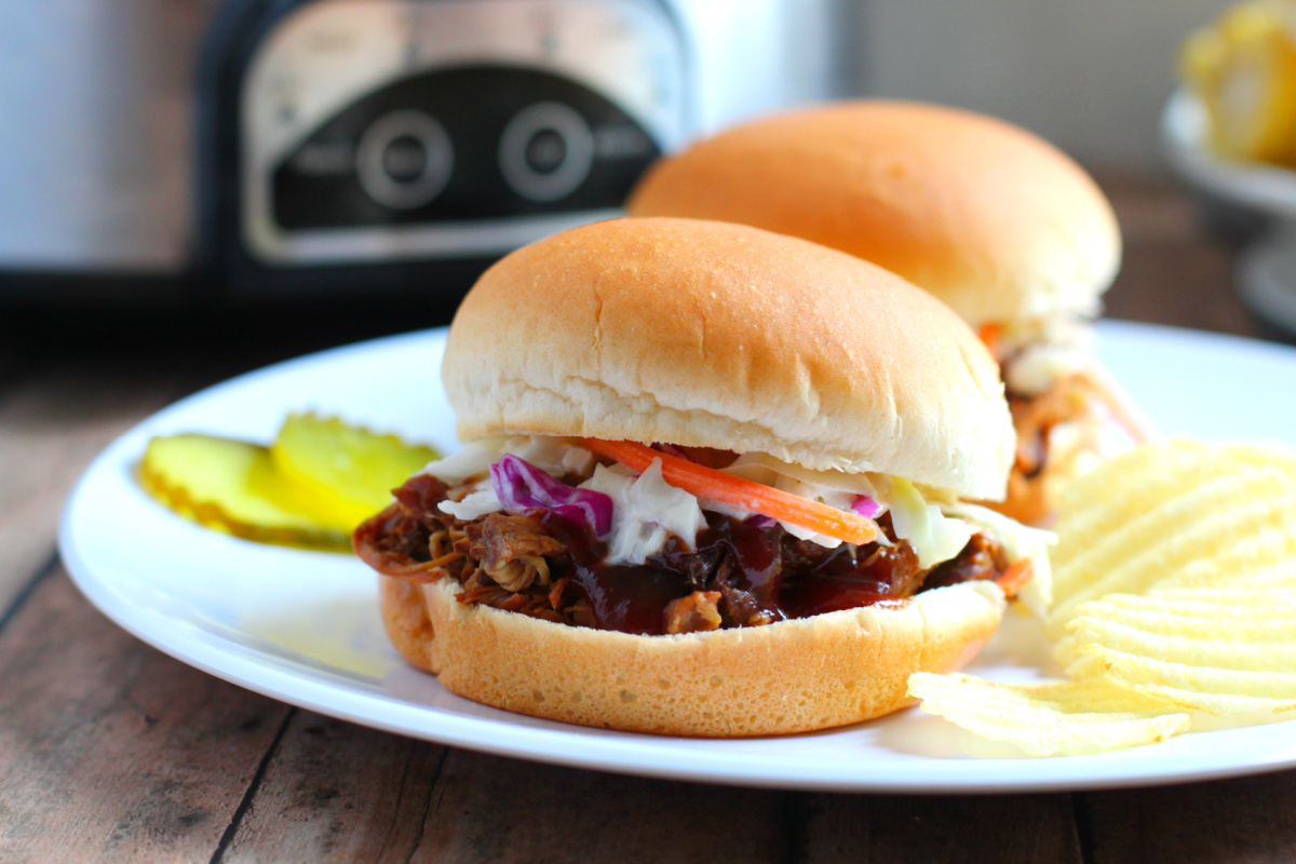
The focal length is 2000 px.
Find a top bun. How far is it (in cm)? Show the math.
Pixel: (726, 355)
Edge pixels: (458, 312), (1002, 394)
Span in the image = √((1002 − 458)² + (394 − 312)²) = 550 px
Physical span ≈ 8.8 cm
Depth = focal length × physical span ÷ span in the image = 2000 × 8.8 ÷ 550 = 32.0 cm
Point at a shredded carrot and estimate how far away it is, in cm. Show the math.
Pixel: (740, 493)
Edge pixels: (584, 441), (875, 537)
Span in the image = √((875 − 584)² + (537 − 441)²) = 306 px
Physical span ≈ 4.9 cm
Depth = focal length × physical span ÷ span in the image = 2000 × 4.9 ÷ 306 = 32.0 cm
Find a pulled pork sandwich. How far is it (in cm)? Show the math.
Pixel: (702, 488)
Edge pixels: (355, 535), (1009, 468)
Span in the image = √((1009 − 355)² + (535 − 468)²) = 657 px
Physical span ≈ 10.6 cm
Depth = focal length × physical span ÷ span in the image = 2000 × 10.6 ÷ 657 = 32.3 cm
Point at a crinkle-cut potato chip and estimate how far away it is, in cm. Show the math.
Pixel: (1049, 714)
Edge pixels: (908, 693), (1186, 729)
Span in the image = √((1186 − 908)² + (729 − 693)²) = 280 px
Physical span ≈ 4.2 cm
Depth = focal length × physical span ÷ span in the image = 2000 × 4.2 ÷ 280 = 30.0 cm
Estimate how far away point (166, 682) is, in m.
0.339
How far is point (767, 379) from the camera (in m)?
0.310
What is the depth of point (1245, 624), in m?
0.323
